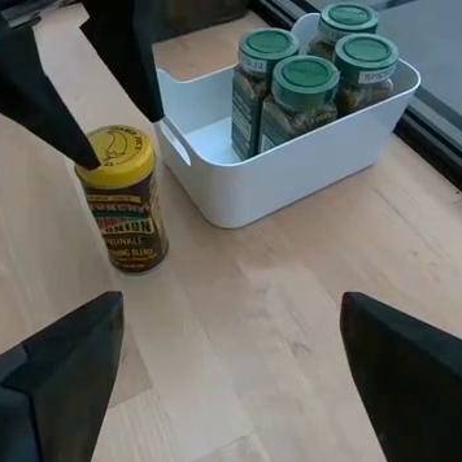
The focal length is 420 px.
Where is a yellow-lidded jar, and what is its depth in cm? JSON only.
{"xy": [120, 186], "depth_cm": 24.9}
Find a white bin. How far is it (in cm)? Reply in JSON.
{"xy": [238, 190], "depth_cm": 30.2}
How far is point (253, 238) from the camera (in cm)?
34.1
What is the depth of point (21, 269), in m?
0.336
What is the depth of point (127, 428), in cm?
25.9
